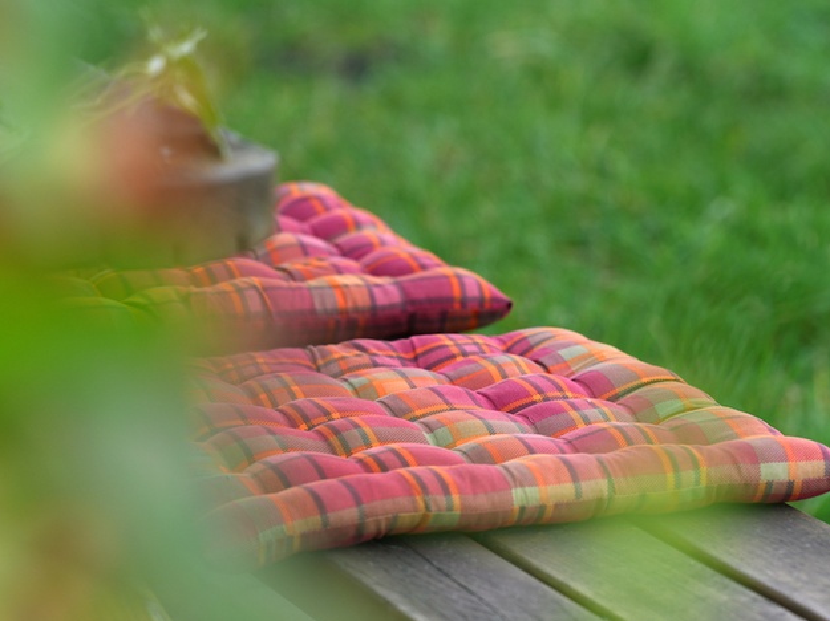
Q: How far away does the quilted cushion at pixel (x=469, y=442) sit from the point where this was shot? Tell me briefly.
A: In camera coordinates, the quilted cushion at pixel (x=469, y=442) has a depth of 162.9 cm.
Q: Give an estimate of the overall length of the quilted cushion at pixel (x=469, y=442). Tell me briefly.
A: The length of the quilted cushion at pixel (x=469, y=442) is about 40.4 cm.
